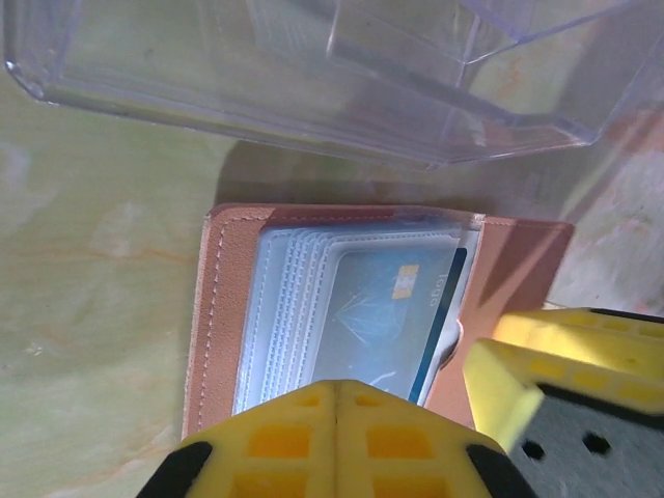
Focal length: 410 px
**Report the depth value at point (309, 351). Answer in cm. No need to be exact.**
I'd estimate 11 cm.

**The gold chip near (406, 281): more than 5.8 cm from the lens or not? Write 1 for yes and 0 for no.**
1

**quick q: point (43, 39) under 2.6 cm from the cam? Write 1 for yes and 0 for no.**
0

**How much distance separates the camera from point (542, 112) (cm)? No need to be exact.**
The depth is 16 cm.

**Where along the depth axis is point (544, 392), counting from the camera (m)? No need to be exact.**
Roughly 0.11 m from the viewpoint.

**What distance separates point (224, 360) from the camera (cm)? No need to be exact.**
Somewhere near 10 cm.

